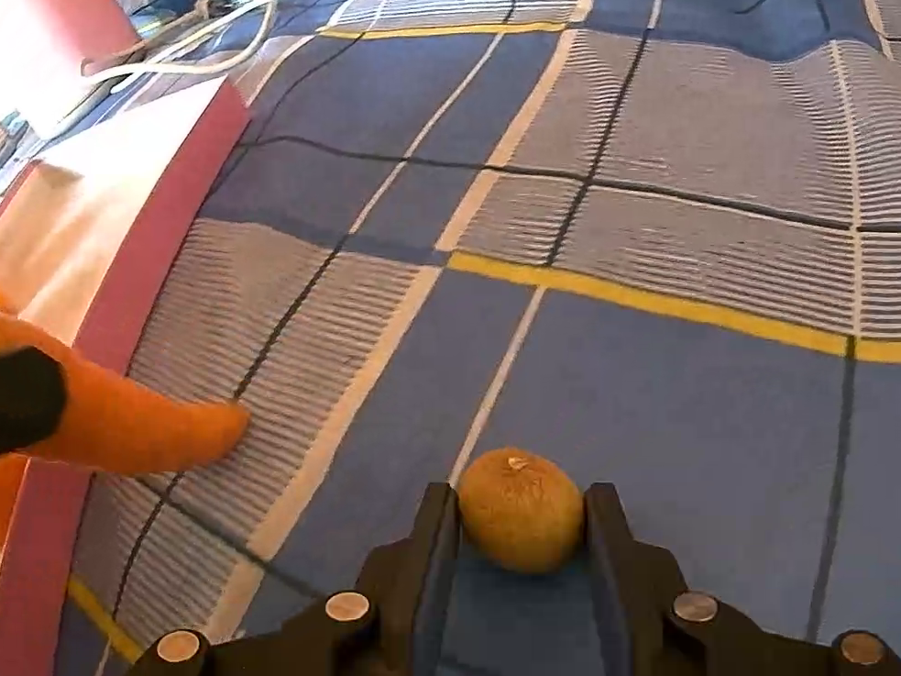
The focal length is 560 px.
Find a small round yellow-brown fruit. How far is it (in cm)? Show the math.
Location: (518, 501)
Endpoints: (464, 472), (575, 547)
Apparent size = √((575 - 464)² + (547 - 472)²) = 134 px
Real size ≈ 2.8 cm
Depth = focal length · real size / apparent size = 560 · 2.8 / 134 = 11.7 cm
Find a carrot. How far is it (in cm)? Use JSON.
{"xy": [120, 426], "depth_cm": 10.2}
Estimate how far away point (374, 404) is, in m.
0.15
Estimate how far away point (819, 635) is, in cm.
9.8
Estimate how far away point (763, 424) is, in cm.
13.1
